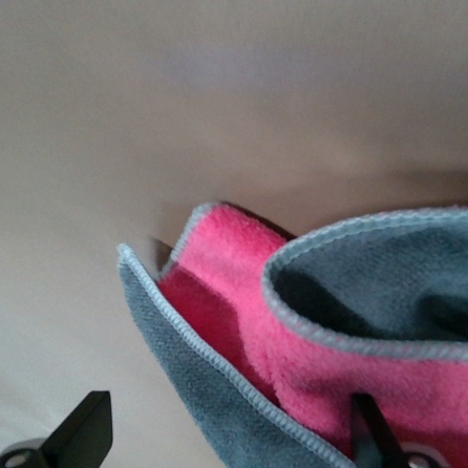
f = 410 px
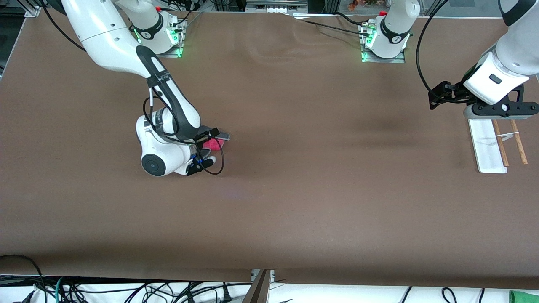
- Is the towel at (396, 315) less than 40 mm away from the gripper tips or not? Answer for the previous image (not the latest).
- Nope
